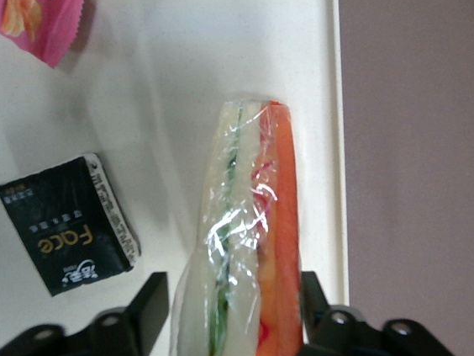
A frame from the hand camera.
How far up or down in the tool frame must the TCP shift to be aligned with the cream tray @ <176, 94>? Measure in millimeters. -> The TCP, moving up or down in the gripper's frame to center on the cream tray @ <176, 94>, needs to go 93 mm up.
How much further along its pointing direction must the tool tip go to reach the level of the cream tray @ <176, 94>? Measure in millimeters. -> About 55 mm, forward only.
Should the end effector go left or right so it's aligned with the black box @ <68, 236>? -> Left for the black box @ <68, 236>.
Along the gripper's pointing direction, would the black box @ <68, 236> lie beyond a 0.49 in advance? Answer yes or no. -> Yes
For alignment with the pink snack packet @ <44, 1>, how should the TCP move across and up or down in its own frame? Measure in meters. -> Move 0.095 m to the left and 0.135 m up.
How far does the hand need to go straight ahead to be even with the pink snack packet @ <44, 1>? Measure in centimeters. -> 2.0 cm.
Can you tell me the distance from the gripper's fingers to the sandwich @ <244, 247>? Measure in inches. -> About 1.1 in straight-line.
